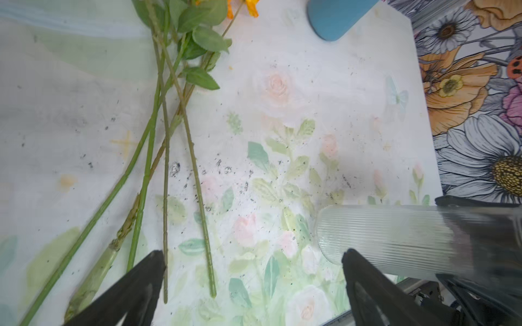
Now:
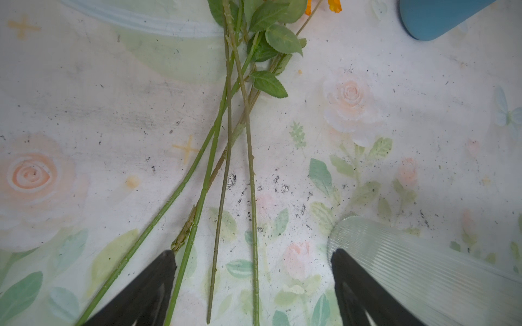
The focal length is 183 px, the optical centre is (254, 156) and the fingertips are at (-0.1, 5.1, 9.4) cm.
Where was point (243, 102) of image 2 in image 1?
[178, 96]
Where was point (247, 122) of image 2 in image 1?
[184, 114]
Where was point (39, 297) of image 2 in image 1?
out of view
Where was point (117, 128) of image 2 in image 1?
[42, 129]
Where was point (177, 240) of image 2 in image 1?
[123, 227]
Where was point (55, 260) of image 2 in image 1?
out of view
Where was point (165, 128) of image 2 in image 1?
[100, 125]
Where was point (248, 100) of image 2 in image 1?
[183, 94]
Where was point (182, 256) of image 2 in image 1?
[131, 243]
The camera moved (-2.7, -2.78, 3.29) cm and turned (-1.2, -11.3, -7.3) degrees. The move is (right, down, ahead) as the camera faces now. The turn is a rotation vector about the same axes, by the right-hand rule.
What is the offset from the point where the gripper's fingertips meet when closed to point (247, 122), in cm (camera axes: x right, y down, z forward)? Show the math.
Same point in image 1: (184, 114)
Lens distortion: small
Without the rotation = (184, 114) rotated by (1.2, 11.3, 7.3) degrees = (228, 106)
Parallax in x = 228 - 247 = -19 px
Pixels from centre = 228 - 254 = -26 px
Depth = (focal length · move right - pixels from centre · move ahead) / parallax = (183 · (-2.7) - (-26) · 3.29) / (-19) = (-494.1 - (-85.54)) / (-19) = -408.56 / (-19) = 21.5 cm
Right of the camera ≈ -0.8 cm
Down from the camera ≈ -3.8 cm
From the fingertips = (right, down, depth) - fingertips = (-0.8, -3.8, 21.5) - (-0.1, 5.1, 9.4) = (-0.7, -8.9, 12.1) cm
If I closed now, would that point be between the fingertips? no
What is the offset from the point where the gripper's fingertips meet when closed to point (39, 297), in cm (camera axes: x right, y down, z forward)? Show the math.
Same point in image 1: out of view, so can't triangulate
Depth by eye ≈ 16.4 cm
Right of the camera ≈ -19.3 cm
Down from the camera ≈ 11.8 cm
From the fingertips = (right, down, depth) - fingertips = (-19.3, 11.8, 16.4) - (-0.1, 5.1, 9.4) = (-19.2, 6.7, 7.0) cm
If I closed now, would that point be between the fingertips? no
